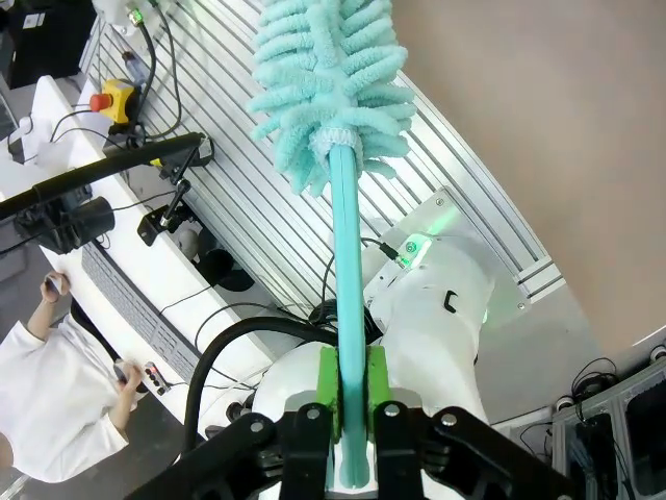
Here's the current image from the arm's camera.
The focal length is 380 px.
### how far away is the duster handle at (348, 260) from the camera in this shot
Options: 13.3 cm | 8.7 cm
13.3 cm

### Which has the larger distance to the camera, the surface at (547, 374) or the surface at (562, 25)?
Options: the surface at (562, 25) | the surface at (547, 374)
the surface at (547, 374)

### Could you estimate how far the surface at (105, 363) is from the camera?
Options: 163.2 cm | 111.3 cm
111.3 cm

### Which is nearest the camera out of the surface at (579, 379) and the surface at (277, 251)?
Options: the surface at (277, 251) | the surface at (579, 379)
the surface at (277, 251)

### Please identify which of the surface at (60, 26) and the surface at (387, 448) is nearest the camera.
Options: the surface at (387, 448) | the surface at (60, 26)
the surface at (387, 448)

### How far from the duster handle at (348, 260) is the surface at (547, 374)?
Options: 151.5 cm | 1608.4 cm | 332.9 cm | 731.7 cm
151.5 cm

